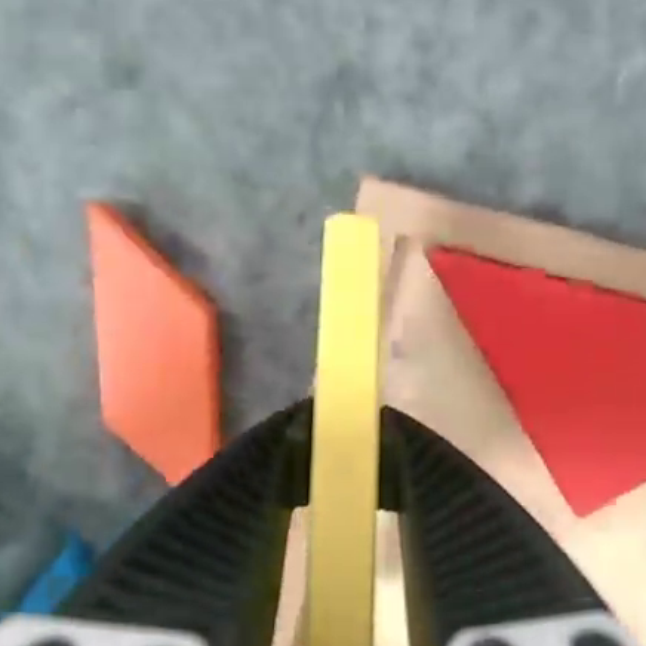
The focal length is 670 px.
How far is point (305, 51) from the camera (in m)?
0.14
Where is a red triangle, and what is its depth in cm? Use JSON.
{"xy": [602, 377], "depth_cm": 14.2}
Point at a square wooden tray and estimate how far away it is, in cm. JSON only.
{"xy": [417, 217], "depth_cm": 14.0}
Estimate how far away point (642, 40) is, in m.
0.14
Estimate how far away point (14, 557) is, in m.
0.17
